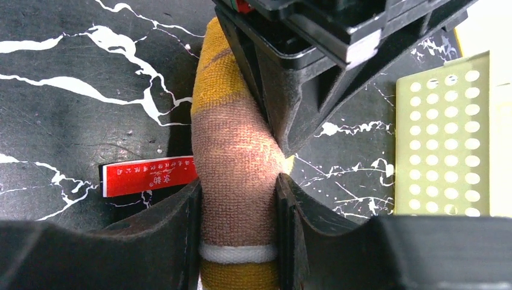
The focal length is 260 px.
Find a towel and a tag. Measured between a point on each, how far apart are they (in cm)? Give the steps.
Towel: pixel (240, 161), depth ~ 11.4 cm
Tag: pixel (136, 176), depth ~ 13.1 cm
Difference across the image ~ 5.4 cm
Depth difference = 13.1 - 11.4 = 1.7 cm
Total distance = sqrt(difference across the image**2 + depth difference**2) = sqrt(5.4**2 + 1.7**2) = 5.7 cm
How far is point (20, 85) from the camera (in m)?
0.107
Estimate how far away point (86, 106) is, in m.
0.120
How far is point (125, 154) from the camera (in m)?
0.129
